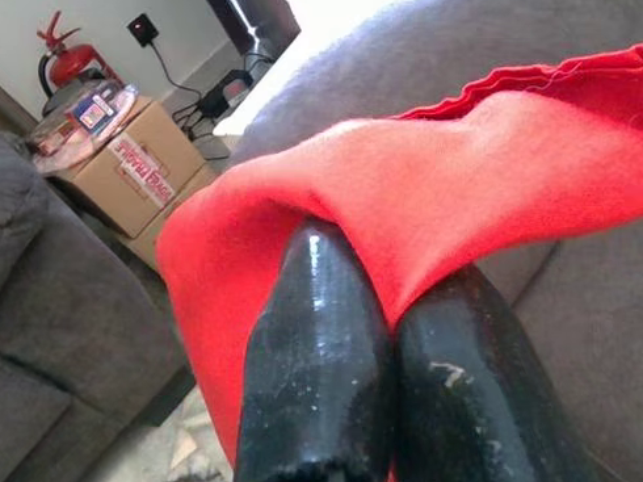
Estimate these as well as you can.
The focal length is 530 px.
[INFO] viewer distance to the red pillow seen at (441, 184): 6.8 cm.
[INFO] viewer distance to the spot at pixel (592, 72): 7.8 cm.
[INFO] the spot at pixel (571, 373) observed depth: 35.9 cm.
